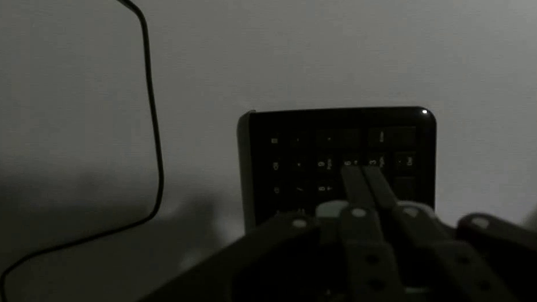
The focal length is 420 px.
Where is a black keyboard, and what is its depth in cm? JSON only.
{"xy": [307, 141], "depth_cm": 31.2}
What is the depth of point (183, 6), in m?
0.33
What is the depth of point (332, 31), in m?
0.32
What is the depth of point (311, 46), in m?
0.32
